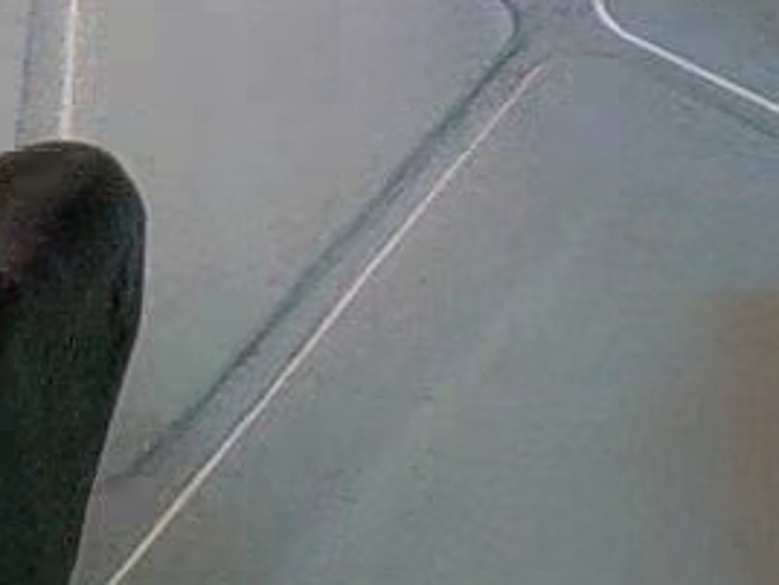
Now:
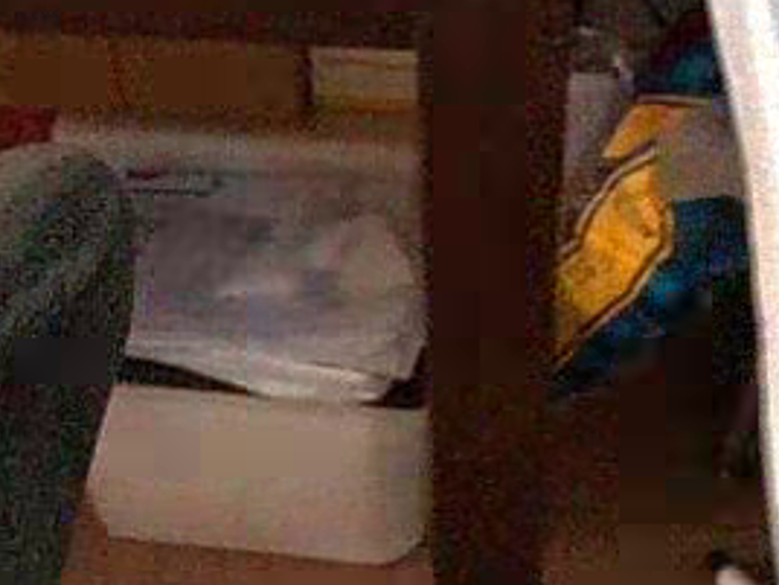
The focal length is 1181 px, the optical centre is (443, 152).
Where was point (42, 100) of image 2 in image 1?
out of view
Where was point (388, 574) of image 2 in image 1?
out of view
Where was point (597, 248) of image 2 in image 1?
out of view
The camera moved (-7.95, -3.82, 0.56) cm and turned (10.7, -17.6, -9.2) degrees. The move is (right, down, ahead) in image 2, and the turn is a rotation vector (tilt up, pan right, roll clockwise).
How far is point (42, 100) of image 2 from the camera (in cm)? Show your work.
Match in image 1: out of view, so can't triangulate
Depth by eye ~ 107.2 cm
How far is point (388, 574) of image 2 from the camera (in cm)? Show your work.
Match in image 1: out of view, so can't triangulate
Depth by eye ~ 99.1 cm
